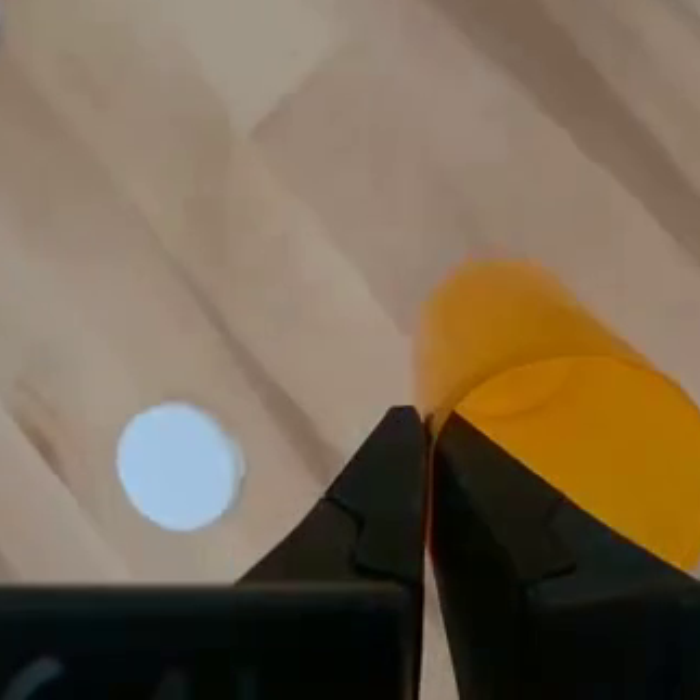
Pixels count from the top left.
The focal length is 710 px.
1. How wide is the white cap from the gripper's point of view? Roughly is fine.
Roughly 46 mm.
